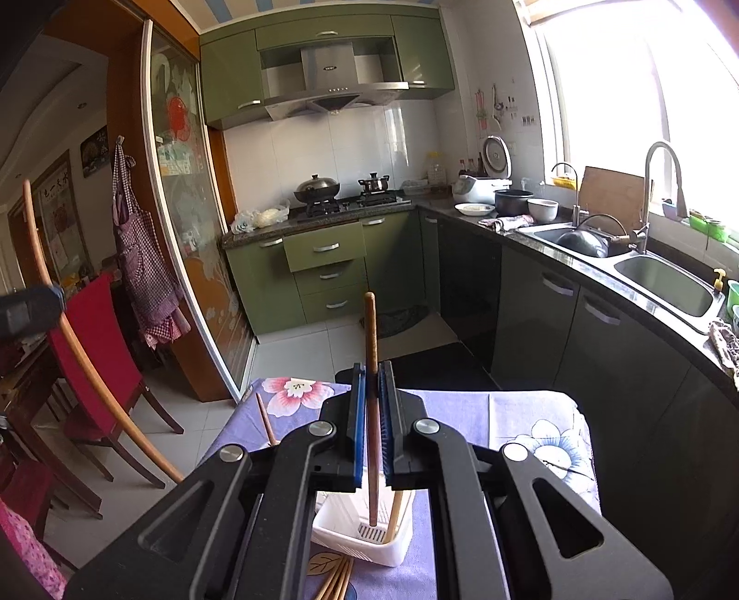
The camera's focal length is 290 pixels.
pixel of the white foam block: not in view
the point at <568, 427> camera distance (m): 0.33
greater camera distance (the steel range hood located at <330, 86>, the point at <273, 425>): steel range hood located at <330, 86>
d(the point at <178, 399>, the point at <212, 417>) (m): 0.40
